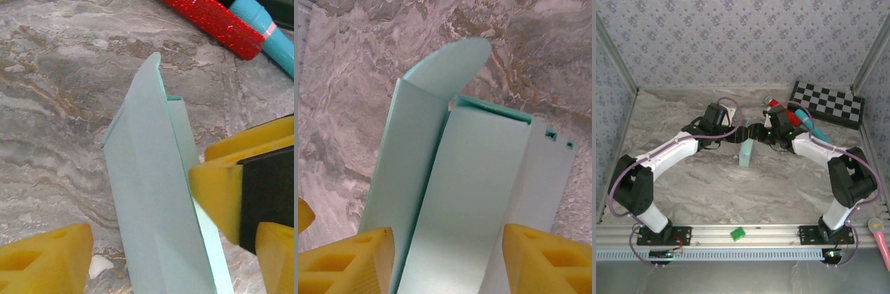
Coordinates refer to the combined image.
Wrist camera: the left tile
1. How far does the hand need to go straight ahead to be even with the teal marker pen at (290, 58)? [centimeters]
31.9 cm along the approach axis.
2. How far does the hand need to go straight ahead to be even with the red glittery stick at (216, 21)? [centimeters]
29.2 cm along the approach axis.
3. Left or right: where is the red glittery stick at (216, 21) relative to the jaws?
Going by the photo, right.
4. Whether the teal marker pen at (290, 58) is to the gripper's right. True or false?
true
